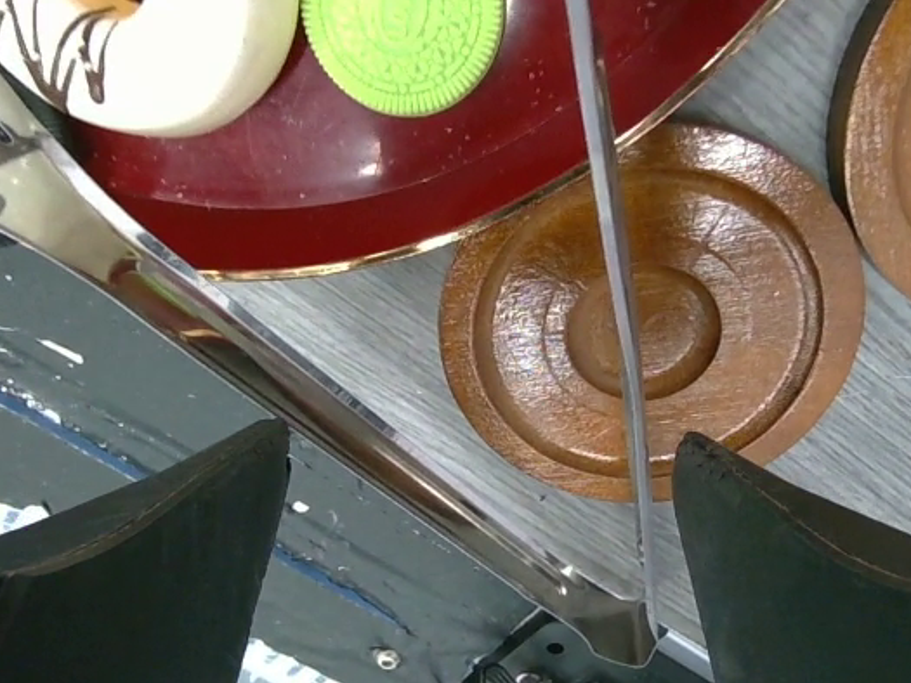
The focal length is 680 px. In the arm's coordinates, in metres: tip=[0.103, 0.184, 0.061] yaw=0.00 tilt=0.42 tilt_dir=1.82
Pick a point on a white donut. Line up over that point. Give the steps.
White donut: pixel (167, 65)
Spot straight below the gripper: (494, 361)
Gap right in the image ≈ -0.063 m
Gap up in the image ≈ 0.075 m
Image right, in the arm's axes = (cos(yaw), sin(yaw)) = (cos(0.00), sin(0.00)) = (1.000, 0.000)
Image up, in the arm's axes = (-sin(yaw), cos(yaw)) = (0.000, 1.000)
Move = gap right * image right + gap up * image up = -0.063 * (1.000, 0.000) + 0.075 * (0.000, 1.000) = (-0.063, 0.075) m
Target = tip + move = (0.103, 0.184) + (-0.063, 0.075) = (0.040, 0.259) m
Distance to move = sqrt((-0.063)^2 + 0.075^2) = 0.098 m
Lined up before the move (within 0.02 m)? 0.098 >= 0.02, so no
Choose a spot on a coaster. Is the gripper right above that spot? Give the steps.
Coaster: pixel (747, 255)
Spot straight below the gripper: (494, 361)
Gap right in the image ≈ 0.061 m
Gap up in the image ≈ 0.032 m
Image right, in the arm's axes = (cos(yaw), sin(yaw)) = (cos(0.00), sin(0.00)) = (1.000, 0.000)
Image up, in the arm's axes = (-sin(yaw), cos(yaw)) = (0.000, 1.000)
Move = gap right * image right + gap up * image up = 0.061 * (1.000, 0.000) + 0.032 * (0.000, 1.000) = (0.061, 0.032) m
Target = tip + move = (0.103, 0.184) + (0.061, 0.032) = (0.164, 0.216) m
Distance to move = sqrt(0.061^2 + 0.032^2) = 0.069 m
Lined up (within 0.02 m)? 0.069 >= 0.02, so no
